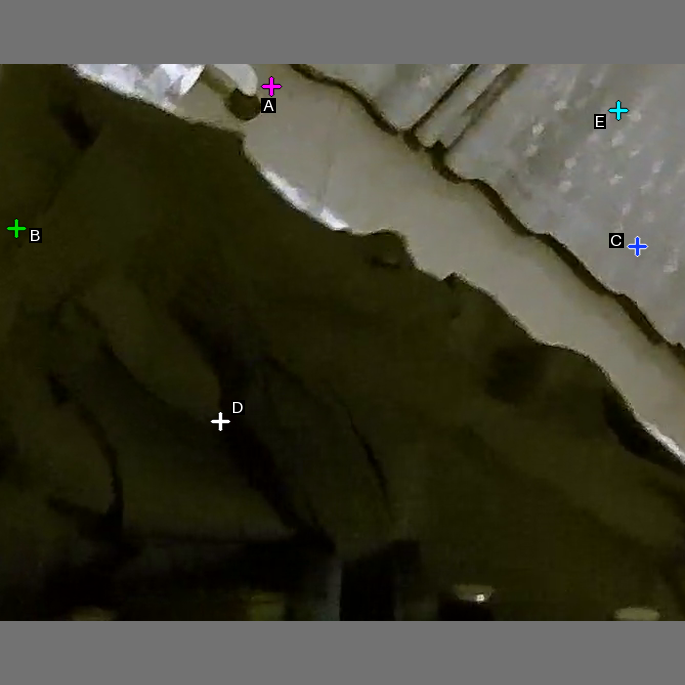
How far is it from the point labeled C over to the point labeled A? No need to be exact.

3 ft

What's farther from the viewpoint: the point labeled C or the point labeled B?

The point labeled C

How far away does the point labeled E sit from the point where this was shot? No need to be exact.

6 ft

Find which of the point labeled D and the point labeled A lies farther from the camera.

The point labeled A

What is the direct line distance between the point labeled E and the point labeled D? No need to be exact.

6 ft

